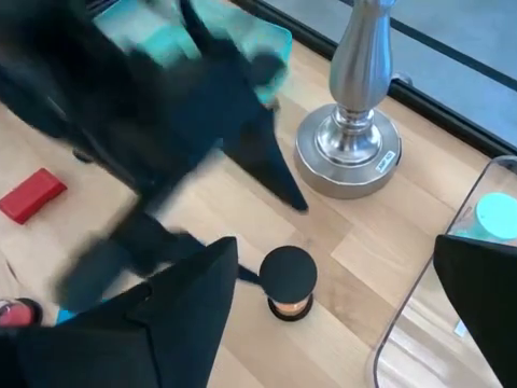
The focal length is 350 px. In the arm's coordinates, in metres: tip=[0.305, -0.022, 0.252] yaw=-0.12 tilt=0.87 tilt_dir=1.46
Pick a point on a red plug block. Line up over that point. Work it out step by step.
Red plug block: at (42, 188)
Going straight down, the gripper lands at: (321, 345)
Gap right in the image ≈ -0.322 m
Gap up in the image ≈ 0.164 m
Image right, in the arm's axes = (cos(yaw), sin(yaw)) = (cos(-0.12), sin(-0.12)) = (0.993, -0.120)
Image up, in the arm's axes = (-sin(yaw), cos(yaw)) = (0.120, 0.993)
Move = gap right * image right + gap up * image up = -0.322 * (0.993, -0.120) + 0.164 * (0.120, 0.993) = (-0.300, 0.201) m
New position = tip + move = (0.305, -0.022) + (-0.300, 0.201) = (0.005, 0.179) m
Length of the move = sqrt((-0.300)^2 + 0.201^2) = 0.361 m
Lined up to begin with (within 0.02 m)? 0.361 >= 0.02, so no
